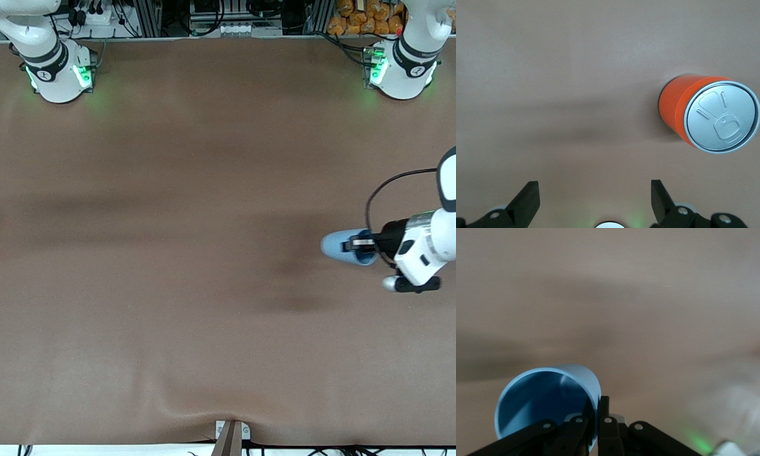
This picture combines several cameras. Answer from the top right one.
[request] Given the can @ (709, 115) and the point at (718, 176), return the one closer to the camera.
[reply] can @ (709, 115)
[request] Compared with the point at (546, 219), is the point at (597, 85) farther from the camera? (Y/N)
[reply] N
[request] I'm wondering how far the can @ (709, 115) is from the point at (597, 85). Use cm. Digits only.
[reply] 33.3
